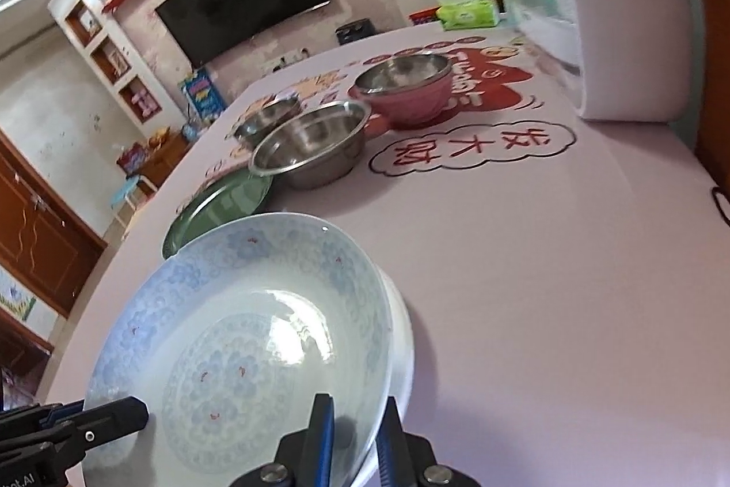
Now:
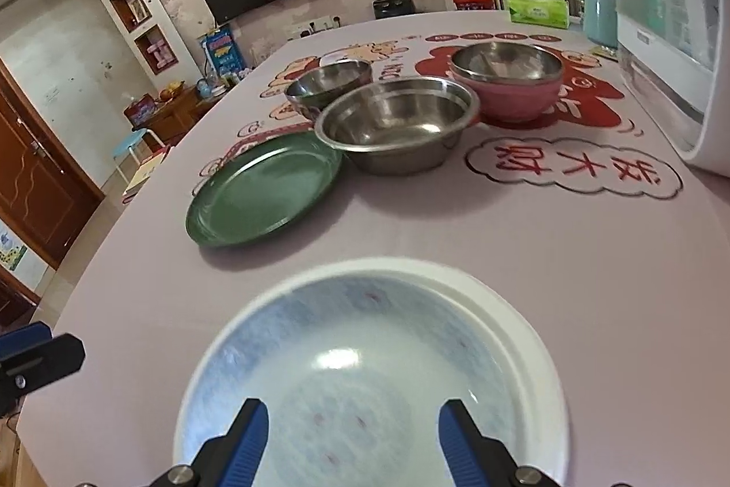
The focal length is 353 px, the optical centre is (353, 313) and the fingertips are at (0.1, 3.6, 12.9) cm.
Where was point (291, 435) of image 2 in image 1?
[180, 399]
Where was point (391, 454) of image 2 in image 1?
[273, 402]
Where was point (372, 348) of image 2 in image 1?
[254, 292]
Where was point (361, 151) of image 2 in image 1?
[281, 172]
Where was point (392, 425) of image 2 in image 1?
[273, 368]
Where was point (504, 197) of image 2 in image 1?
[394, 188]
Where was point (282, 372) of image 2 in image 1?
[176, 339]
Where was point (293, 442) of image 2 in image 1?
[182, 405]
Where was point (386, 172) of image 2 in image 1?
[307, 186]
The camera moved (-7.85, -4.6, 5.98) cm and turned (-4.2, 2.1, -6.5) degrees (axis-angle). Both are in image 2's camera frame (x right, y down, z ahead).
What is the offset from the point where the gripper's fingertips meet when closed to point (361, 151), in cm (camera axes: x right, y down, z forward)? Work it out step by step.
In image 1: (281, 172)
Lens distortion: too large to triangulate
Depth by eye ~ 25.2 cm
Right of the camera ~ 0.6 cm
Down from the camera ~ -12.5 cm
Offset = (right, down, depth) - fingertips = (0.6, -12.5, 25.2) - (0.1, 3.6, 12.9) = (0.5, -16.1, 12.3) cm
Between the fingers? no
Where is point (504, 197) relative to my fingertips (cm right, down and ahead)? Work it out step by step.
In image 1: (394, 188)
Lens distortion: too large to triangulate
Depth by eye ~ 25.2 cm
Right of the camera ~ 12.0 cm
Down from the camera ~ -9.2 cm
Offset = (right, down, depth) - fingertips = (12.0, -9.2, 25.2) - (0.1, 3.6, 12.9) = (11.9, -12.8, 12.3) cm
Between the fingers? no
